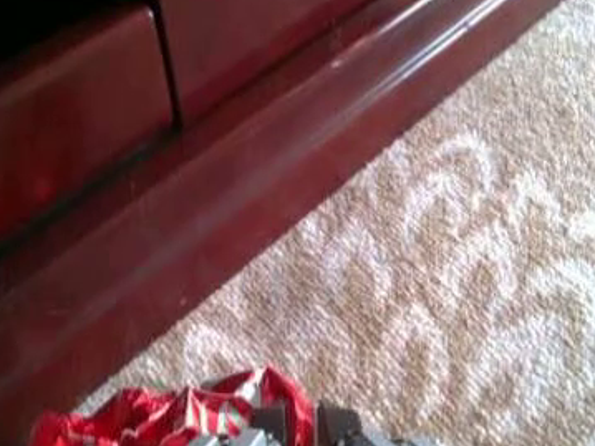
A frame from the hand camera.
> Where along the depth axis is pixel (x=347, y=206), counting from the camera? Tell me briefly.
13.5 inches, roughly.
> Which is nearest the camera out of pixel (x=489, y=307) and pixel (x=62, y=55)? Answer in a sentence.
The nearer one is pixel (x=62, y=55).
> pixel (x=338, y=17) or pixel (x=448, y=433) nearer to camera
Tell me briefly.
Pixel (x=448, y=433).
> How far into the scene is pixel (x=45, y=408), counting from the camera? Tell me briefly.
Roughly 10.3 inches.
> Length of the straight line joining pixel (x=62, y=55) and pixel (x=347, y=206)? Tell me briefly.
7.1 inches
> Compute the depth of pixel (x=592, y=337) in camera coordinates. Tell me briefly.
Looks like 10.8 inches.
> How far do you reckon pixel (x=592, y=337) is from pixel (x=448, y=433)? Tell me briefly.
Approximately 3.5 inches.
